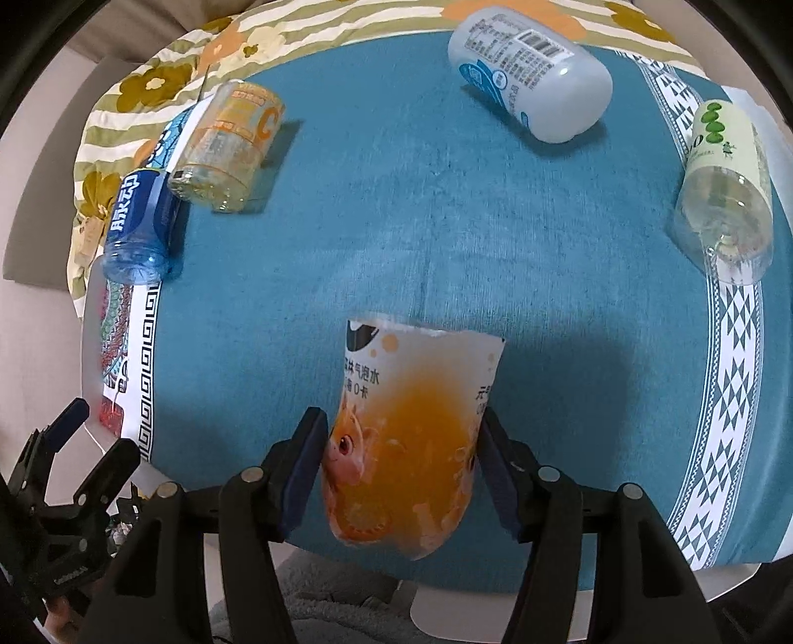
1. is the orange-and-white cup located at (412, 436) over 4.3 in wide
No
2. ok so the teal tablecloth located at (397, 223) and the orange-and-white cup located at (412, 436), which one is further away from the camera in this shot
The teal tablecloth, I'd say.
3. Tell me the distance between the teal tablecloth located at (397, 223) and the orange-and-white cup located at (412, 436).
110 mm
